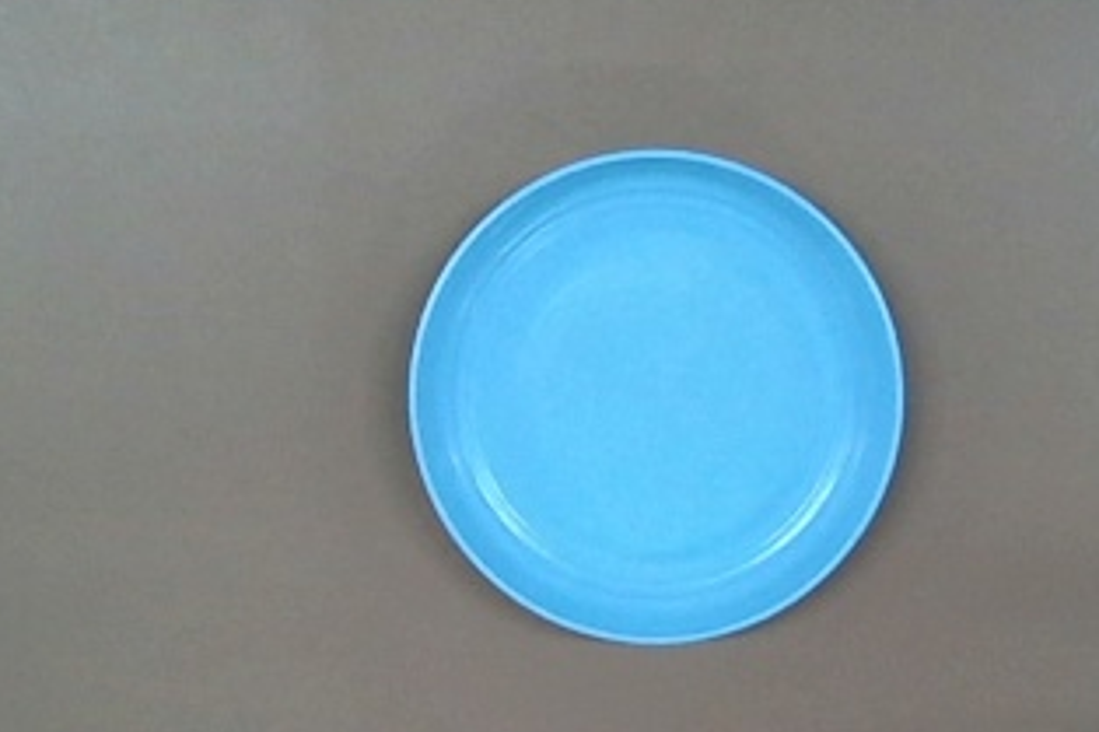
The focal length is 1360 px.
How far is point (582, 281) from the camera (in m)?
0.547
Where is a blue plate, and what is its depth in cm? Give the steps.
Pixel: (656, 355)
Opposite edges: (411, 397), (901, 397)
Span in the image = 901 - 411 = 490 px
Real span: about 19.7 cm
Distance = focal length * real span / span in the image = 1360 * 19.7 / 490 = 54.7 cm
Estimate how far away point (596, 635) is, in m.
0.584
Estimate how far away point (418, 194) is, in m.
0.546
